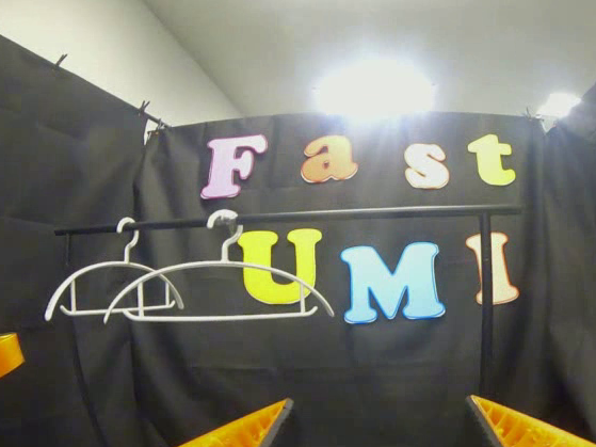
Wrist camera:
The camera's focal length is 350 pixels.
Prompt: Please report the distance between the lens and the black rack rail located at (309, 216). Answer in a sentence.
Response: The depth is 0.53 metres.

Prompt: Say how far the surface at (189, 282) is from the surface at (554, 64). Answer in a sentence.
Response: The distance is about 3.13 metres.

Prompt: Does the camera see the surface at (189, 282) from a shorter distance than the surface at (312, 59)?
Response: yes

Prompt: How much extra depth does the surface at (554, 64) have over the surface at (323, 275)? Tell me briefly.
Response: Estimated 0.74 metres.

